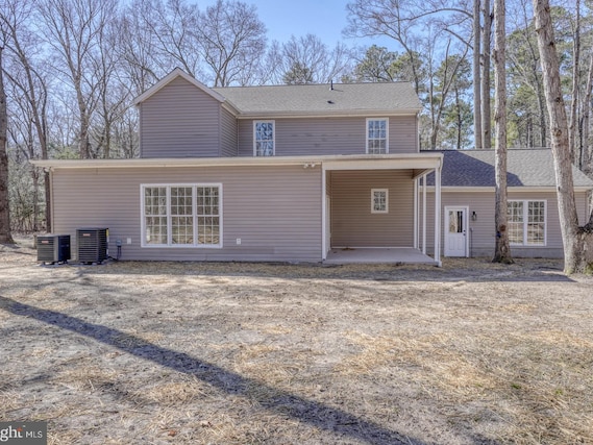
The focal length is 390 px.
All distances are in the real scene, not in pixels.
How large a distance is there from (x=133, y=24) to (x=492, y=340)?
2660 cm

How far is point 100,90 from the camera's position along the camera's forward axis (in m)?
23.6

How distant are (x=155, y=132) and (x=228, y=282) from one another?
7460mm

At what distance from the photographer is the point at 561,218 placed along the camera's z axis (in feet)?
28.8

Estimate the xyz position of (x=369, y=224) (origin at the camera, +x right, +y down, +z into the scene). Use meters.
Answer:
(2.66, 0.08, 13.99)

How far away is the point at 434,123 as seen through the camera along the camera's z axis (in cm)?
2682

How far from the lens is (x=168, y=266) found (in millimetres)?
10402

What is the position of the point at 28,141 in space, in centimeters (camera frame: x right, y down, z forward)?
(-1936, -588, 2866)

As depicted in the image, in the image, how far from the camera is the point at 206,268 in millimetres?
10047

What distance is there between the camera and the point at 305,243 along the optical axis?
422 inches

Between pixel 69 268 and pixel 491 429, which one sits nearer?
pixel 491 429

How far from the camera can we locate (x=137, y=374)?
346 centimetres

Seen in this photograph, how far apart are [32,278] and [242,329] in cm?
621

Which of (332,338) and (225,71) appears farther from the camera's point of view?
(225,71)

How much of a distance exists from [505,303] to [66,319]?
21.3 ft

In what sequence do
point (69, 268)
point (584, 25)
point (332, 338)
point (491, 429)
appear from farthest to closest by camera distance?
point (584, 25)
point (69, 268)
point (332, 338)
point (491, 429)

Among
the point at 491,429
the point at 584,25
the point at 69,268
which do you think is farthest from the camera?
the point at 584,25

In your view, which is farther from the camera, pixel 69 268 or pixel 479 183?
pixel 479 183

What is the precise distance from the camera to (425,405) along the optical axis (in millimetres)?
2840

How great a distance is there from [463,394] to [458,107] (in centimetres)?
2918

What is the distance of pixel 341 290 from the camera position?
7336 millimetres

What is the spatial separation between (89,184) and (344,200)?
26.9 ft

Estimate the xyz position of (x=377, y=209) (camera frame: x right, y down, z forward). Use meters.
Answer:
(2.95, -0.45, 13.94)
